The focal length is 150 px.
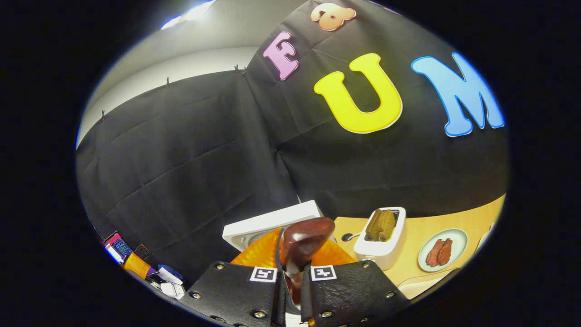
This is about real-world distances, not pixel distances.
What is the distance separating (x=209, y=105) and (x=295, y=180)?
79.9 cm

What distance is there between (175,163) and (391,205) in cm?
112.0

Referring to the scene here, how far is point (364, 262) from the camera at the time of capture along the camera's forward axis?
63mm

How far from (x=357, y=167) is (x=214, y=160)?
75.7 centimetres

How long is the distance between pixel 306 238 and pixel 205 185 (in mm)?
844

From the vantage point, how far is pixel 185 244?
594 millimetres

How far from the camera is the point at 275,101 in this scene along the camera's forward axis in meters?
0.688

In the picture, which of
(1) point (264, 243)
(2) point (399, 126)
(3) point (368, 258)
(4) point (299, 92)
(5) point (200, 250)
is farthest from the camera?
(5) point (200, 250)

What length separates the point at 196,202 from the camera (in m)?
0.699

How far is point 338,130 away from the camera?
0.516 m

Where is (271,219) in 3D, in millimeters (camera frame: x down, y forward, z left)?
(106, 238, 35)

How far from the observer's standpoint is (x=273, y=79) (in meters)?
0.623

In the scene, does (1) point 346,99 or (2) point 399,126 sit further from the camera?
(1) point 346,99

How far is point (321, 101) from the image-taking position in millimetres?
512

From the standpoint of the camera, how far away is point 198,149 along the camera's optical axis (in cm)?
73.1

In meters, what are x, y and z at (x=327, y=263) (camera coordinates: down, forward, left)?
(0.075, 0.076, -0.025)

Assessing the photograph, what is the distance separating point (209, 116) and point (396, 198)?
111.8cm

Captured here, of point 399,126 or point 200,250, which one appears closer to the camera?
point 399,126

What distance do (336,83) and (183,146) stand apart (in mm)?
872

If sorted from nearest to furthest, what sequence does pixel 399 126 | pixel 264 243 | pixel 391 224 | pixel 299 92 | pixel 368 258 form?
pixel 264 243
pixel 368 258
pixel 391 224
pixel 399 126
pixel 299 92

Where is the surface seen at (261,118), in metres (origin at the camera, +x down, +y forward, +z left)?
(-0.344, 0.870, 0.190)

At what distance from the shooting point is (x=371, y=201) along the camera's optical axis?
0.538 metres
